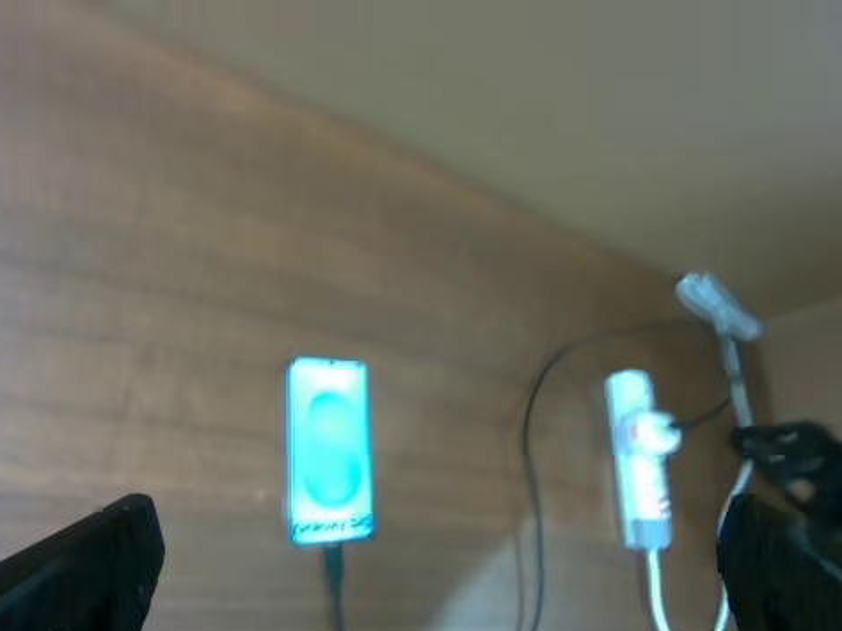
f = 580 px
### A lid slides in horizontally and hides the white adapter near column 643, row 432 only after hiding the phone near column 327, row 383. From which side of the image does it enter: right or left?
left

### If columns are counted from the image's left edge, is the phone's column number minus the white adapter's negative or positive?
negative

